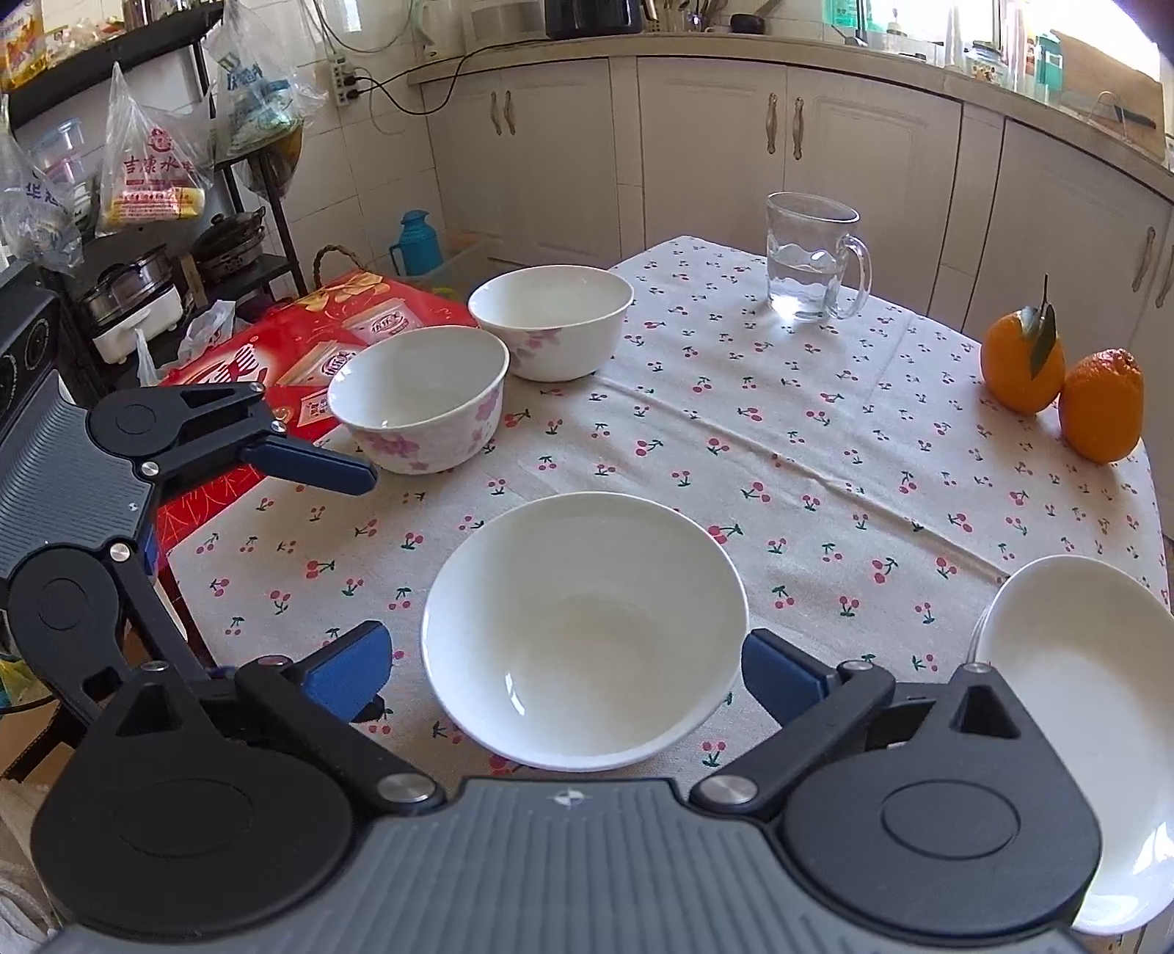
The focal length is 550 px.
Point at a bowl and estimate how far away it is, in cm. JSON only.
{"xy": [577, 336], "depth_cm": 31.9}
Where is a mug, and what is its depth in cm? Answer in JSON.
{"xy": [808, 240], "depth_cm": 36.3}
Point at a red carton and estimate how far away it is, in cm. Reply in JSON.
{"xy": [299, 346], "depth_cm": 51.4}
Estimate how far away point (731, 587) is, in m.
0.170
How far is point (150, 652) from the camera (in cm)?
12.4
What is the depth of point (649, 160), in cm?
114.2
